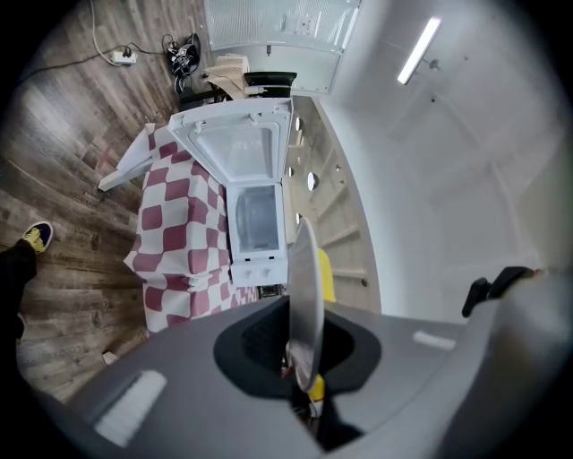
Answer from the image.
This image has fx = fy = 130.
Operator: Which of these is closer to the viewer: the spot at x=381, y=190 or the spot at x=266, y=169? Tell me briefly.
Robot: The nearer one is the spot at x=266, y=169.
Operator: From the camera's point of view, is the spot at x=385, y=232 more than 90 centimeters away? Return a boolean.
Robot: True
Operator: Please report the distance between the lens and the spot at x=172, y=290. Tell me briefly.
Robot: Looks like 26.8 centimeters.
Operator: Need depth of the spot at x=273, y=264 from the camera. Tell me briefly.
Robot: 54.5 centimeters or so.
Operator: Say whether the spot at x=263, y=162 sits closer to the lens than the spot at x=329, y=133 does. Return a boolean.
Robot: True
